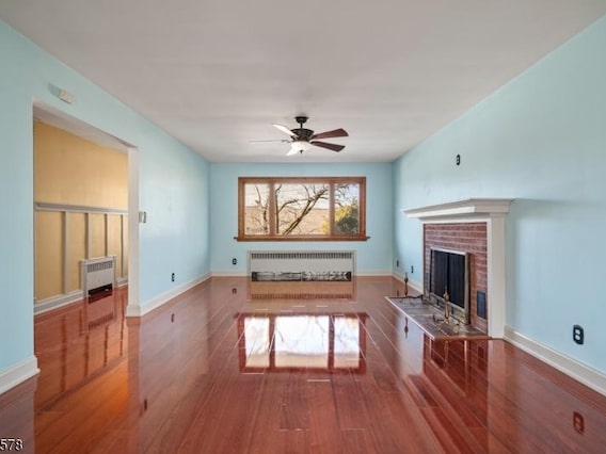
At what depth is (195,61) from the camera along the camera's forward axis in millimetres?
3150

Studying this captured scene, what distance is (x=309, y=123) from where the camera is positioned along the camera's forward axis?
5.00 metres

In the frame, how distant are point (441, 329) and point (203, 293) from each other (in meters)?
3.89

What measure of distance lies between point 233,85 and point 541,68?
106 inches

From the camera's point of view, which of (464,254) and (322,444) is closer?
(322,444)

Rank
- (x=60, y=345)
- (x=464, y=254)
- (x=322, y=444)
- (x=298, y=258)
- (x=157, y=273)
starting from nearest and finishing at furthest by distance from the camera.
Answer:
(x=322, y=444), (x=60, y=345), (x=464, y=254), (x=157, y=273), (x=298, y=258)

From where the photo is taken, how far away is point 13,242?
2.70m

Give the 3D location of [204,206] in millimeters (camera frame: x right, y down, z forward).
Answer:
(-2012, -425, 7858)

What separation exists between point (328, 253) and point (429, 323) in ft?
13.4

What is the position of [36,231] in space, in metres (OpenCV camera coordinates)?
(-3.40, 0.06, 4.94)

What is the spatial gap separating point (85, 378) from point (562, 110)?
13.4 feet

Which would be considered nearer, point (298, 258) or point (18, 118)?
point (18, 118)

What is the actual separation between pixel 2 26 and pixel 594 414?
4.48 m

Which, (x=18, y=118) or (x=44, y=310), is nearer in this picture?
(x=18, y=118)

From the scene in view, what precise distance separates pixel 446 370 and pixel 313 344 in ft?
3.86

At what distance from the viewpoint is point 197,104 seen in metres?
4.30

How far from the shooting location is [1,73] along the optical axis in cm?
261

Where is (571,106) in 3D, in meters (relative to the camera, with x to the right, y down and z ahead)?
(1.98, -0.89, 2.82)

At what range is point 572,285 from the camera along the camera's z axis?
9.17ft

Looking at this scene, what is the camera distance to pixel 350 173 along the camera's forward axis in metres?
8.23

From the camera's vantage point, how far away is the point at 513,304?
3565 mm

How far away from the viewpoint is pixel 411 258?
6909 mm

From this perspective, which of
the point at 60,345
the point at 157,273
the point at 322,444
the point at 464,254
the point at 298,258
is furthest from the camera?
the point at 298,258
